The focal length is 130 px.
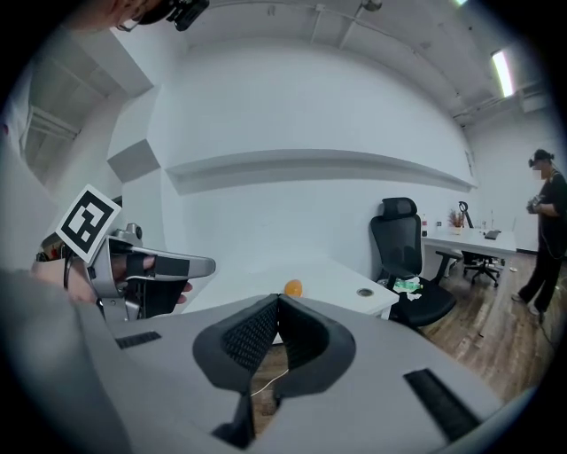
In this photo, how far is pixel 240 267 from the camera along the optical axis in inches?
34.05

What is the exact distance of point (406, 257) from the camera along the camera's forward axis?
82.9 cm

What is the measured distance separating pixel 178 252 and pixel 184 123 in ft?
2.763

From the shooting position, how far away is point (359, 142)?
759 millimetres

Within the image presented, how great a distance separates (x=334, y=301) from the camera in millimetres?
427

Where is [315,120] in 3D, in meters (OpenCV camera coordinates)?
(0.214, -0.697, 0.719)

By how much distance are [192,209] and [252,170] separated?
0.493 m

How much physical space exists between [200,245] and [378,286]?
3.384 feet

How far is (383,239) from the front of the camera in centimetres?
88.0

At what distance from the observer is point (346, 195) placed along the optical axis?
0.925 metres

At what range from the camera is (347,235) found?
936 millimetres

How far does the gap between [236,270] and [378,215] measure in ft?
3.820

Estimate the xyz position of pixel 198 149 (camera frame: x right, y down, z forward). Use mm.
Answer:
(-503, -464, 650)

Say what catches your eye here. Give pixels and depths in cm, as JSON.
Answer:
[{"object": "food", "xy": [292, 287], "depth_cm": 46.0}]

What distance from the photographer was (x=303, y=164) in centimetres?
88.2

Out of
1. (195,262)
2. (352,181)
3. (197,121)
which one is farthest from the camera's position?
(352,181)

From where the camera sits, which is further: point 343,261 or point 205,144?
point 343,261
